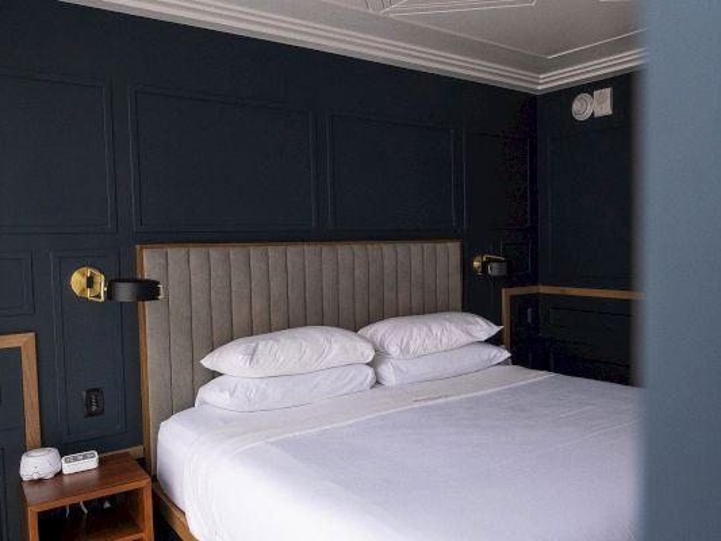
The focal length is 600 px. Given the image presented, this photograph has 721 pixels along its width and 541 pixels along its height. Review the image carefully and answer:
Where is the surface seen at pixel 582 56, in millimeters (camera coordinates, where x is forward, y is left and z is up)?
(3652, -1354, 1309)

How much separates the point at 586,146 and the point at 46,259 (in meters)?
3.28

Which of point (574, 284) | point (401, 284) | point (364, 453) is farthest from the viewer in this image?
point (574, 284)

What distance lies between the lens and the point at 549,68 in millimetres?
3914

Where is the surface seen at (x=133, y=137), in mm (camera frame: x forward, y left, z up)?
(2591, 985, 577)

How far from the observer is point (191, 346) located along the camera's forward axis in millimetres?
2683

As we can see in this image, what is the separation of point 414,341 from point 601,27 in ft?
6.40

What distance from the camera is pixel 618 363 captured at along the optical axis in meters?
3.86

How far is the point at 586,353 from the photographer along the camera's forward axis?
4033 mm

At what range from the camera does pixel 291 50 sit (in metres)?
3.06

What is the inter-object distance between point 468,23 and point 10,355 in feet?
8.59

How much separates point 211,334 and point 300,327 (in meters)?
0.41

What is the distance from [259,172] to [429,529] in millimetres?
2027

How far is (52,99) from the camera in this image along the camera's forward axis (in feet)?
7.92

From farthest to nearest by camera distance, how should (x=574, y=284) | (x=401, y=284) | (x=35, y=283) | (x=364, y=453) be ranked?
1. (x=574, y=284)
2. (x=401, y=284)
3. (x=35, y=283)
4. (x=364, y=453)

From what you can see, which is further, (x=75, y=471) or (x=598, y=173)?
(x=598, y=173)

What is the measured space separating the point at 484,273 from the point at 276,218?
1540 mm

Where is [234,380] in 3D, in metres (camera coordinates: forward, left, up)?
(2.47, 0.52, -0.46)

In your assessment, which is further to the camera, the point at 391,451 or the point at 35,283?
the point at 35,283

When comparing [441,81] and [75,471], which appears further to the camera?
[441,81]

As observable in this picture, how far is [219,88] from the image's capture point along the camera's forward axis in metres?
2.84

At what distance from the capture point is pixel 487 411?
2.41m

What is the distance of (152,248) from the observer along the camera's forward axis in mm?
2581
